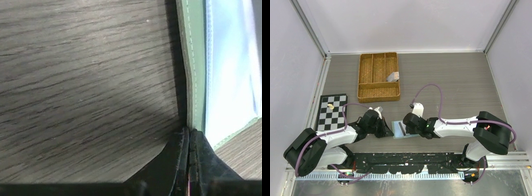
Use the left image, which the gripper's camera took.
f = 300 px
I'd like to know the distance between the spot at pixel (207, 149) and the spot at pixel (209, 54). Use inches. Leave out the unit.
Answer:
1.7
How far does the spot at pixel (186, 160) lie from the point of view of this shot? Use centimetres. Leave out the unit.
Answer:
10.2
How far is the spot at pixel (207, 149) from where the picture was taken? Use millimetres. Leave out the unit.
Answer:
110
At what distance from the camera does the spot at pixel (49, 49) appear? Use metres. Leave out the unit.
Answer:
0.098
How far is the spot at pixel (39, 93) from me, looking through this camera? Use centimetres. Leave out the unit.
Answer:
10.3
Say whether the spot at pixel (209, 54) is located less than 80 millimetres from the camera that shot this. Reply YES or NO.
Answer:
NO
